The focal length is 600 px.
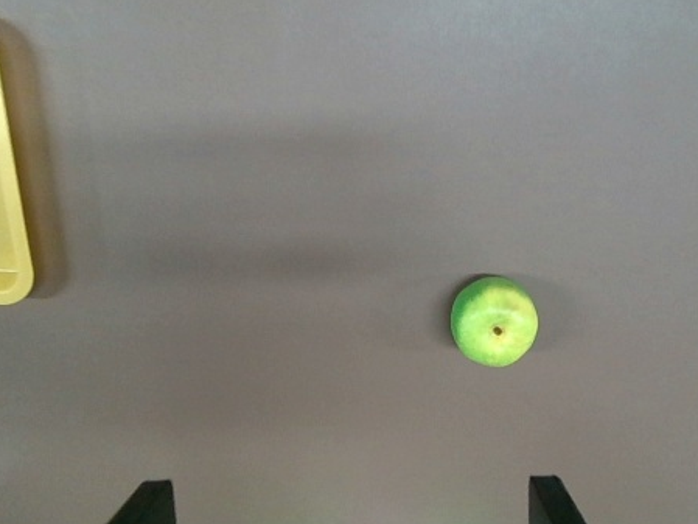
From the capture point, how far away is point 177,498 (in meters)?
0.710

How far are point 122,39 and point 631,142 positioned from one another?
0.464 m

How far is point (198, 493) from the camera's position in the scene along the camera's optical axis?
2.312 ft

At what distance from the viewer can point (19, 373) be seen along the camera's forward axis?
0.674 meters

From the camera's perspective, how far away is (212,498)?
70.5 cm

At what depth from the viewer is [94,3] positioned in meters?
0.538

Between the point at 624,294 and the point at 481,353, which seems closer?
the point at 481,353

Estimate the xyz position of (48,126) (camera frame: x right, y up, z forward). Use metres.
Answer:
(-0.278, 0.126, 0.579)

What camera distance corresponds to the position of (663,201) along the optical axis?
54.0 cm

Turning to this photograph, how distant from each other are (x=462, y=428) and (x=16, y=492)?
1.739 ft

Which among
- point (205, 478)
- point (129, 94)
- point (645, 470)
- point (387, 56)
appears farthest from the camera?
point (205, 478)

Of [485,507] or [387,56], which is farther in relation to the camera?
[485,507]

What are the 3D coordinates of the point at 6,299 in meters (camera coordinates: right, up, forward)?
(-0.335, -0.037, 0.613)

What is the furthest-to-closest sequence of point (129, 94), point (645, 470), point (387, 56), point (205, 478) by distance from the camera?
point (205, 478) > point (645, 470) > point (129, 94) > point (387, 56)

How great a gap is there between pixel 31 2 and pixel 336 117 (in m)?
0.281

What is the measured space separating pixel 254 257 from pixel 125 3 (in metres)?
0.250

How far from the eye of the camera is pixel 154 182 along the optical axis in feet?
1.922

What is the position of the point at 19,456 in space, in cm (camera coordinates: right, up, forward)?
(-37.7, -22.4, 71.2)

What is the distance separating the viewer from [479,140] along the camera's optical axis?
541mm

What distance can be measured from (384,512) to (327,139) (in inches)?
16.83

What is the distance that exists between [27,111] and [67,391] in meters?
0.297

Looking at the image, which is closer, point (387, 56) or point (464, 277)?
point (387, 56)

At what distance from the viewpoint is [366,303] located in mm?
605
